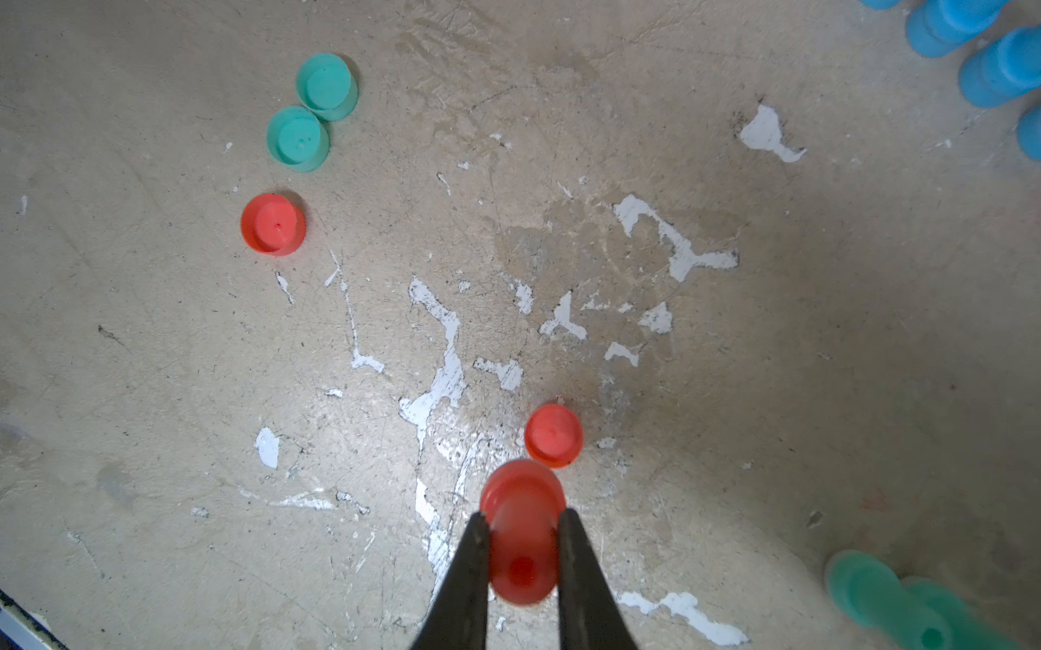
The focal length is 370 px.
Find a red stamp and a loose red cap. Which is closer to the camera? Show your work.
Red stamp: at (521, 491), depth ≈ 10.1 cm
Loose red cap: at (554, 433), depth ≈ 16.8 cm
Comparison: 10.1 < 16.8
Answer: red stamp
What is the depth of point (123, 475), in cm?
17.3
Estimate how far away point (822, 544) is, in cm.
16.8
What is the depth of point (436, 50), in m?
0.177
